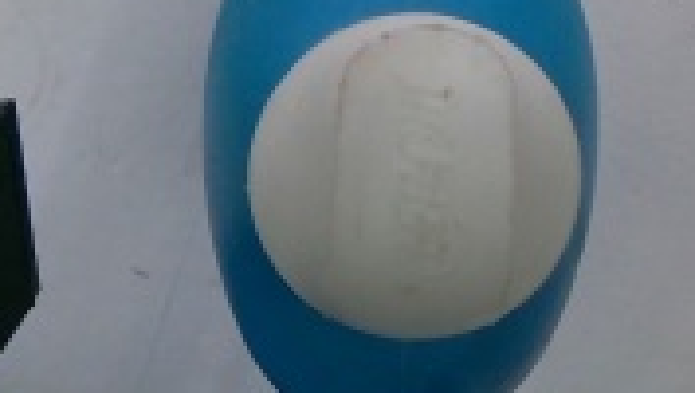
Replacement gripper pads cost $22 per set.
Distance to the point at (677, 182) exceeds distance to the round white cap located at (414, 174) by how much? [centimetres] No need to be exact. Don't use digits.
Twenty centimetres
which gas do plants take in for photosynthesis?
Carbon dioxide
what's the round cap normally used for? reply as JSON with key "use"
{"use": "closing a container"}
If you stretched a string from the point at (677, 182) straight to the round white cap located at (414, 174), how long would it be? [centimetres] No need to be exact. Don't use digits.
Twenty-two centimetres
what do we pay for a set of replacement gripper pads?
A set costs $22.
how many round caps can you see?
There is one round cap.
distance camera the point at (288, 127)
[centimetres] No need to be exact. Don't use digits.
Eight centimetres
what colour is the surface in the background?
Pale grey or off-white
